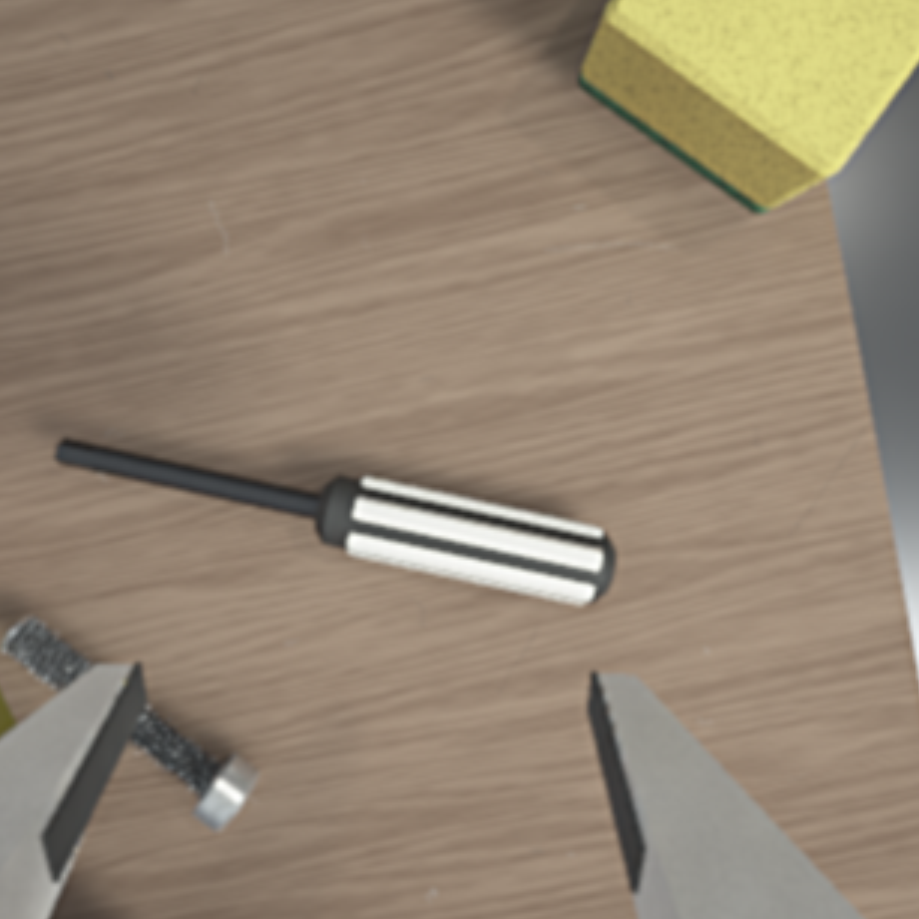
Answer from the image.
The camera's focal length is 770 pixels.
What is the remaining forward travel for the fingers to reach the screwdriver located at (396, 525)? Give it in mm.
Approximately 73 millimetres.
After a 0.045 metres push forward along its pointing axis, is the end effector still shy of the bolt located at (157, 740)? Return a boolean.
true
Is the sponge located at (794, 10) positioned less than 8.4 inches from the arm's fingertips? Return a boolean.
true
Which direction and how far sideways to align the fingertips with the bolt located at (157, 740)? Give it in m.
Roughly 0.064 metres to the left.
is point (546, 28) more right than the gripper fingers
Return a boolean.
true
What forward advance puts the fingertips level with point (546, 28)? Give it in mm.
135 millimetres or so.
